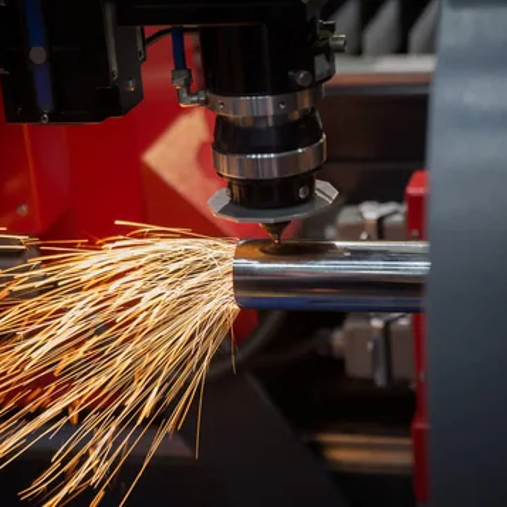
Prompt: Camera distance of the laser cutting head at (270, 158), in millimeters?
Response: 1215 millimeters

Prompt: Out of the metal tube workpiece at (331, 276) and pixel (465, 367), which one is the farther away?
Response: the metal tube workpiece at (331, 276)

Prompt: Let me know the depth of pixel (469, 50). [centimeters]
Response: 97.3 centimeters

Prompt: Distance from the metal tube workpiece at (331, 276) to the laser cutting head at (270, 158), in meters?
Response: 0.100 meters

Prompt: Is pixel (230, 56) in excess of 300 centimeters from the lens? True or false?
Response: false

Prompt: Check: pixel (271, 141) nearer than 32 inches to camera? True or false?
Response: false

